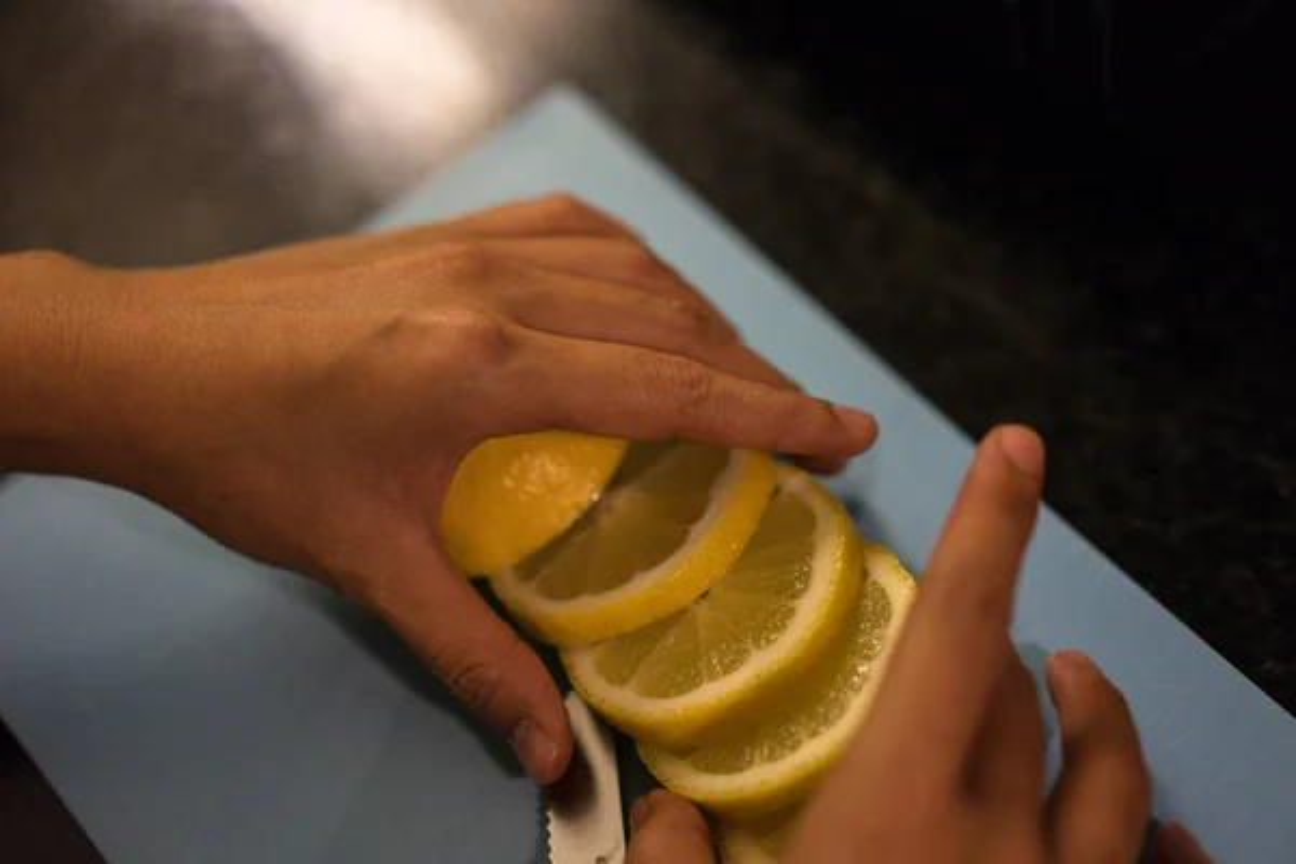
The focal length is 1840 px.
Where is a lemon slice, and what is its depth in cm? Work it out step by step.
Pixel: (733, 627)
Endpoints: (614, 724), (852, 528)
Span in the image = √((852 − 614)² + (724 − 528)²) = 308 px
Actual span ≈ 5.6 cm
Depth = focal length × actual span / span in the image = 1840 × 5.6 / 308 = 33.5 cm
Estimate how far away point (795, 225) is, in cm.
43.0
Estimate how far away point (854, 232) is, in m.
0.425
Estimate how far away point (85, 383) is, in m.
0.345
